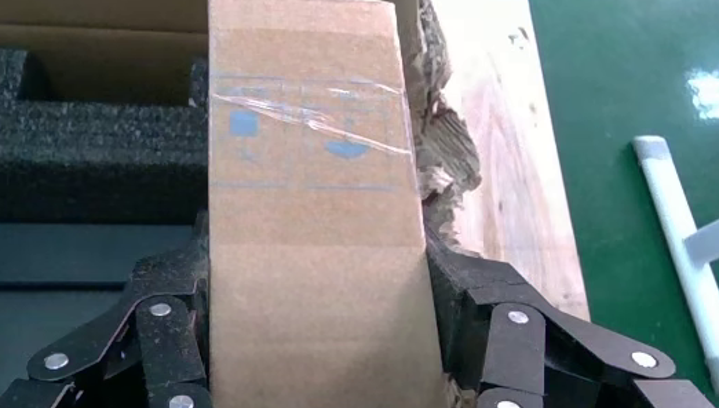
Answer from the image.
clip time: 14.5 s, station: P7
So is pixel (371,128) further from the camera than 8 cm, would you say? (Y/N)
Answer:
Y
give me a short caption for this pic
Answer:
A black gripper holds a brown cardboard box above a wooden surface and a green floor.
What's the depth of the small box @ (310,261) in this frame, in centimeters? No need to be exact.
Answer:
14
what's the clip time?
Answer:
14.5 s
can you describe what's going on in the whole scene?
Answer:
A long brown cardboard box with faded blue printing and clear tape sits between two black gripper fingers. To the left is an open box with dark speckled foam inside, and to the right are crumpled brown paper and a light wooden surface. Beyond that there's a shiny green floor with a white pipe-like object.
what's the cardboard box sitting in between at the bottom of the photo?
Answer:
the two black gripper fingers
